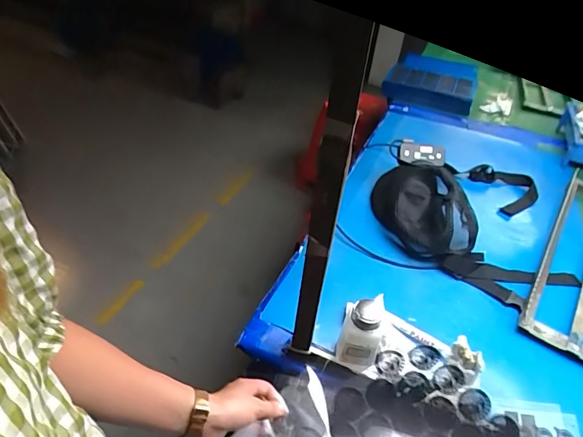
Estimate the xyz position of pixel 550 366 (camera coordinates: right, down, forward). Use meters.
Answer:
(0.427, 0.245, 0.704)

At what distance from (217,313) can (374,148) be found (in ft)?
3.487

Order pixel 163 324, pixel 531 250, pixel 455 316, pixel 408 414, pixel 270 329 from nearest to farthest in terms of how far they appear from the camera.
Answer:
pixel 408 414
pixel 270 329
pixel 455 316
pixel 531 250
pixel 163 324

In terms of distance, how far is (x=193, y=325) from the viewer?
1949 millimetres

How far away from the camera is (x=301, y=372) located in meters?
0.612

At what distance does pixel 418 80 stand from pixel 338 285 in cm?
136.7

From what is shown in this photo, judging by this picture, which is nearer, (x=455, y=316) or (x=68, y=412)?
(x=68, y=412)

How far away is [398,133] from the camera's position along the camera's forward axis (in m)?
1.215

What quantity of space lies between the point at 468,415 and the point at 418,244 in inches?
13.08

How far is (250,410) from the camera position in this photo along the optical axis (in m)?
0.487

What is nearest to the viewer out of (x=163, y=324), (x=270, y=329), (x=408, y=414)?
(x=408, y=414)

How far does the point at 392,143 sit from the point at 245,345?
2.269ft

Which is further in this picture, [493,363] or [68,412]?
[493,363]

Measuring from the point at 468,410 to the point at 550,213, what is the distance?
0.675 metres

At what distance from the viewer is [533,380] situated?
0.705 metres

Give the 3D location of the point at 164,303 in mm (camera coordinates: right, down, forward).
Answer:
(-642, 428, 2101)

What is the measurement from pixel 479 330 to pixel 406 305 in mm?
129

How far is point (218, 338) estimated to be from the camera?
1885mm

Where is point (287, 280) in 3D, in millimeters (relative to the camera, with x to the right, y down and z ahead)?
(-9, 121, 813)

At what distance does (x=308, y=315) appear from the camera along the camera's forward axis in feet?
1.932

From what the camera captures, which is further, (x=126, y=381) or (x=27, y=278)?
(x=126, y=381)

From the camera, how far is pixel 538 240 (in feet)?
3.299

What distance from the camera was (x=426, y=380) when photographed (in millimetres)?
594
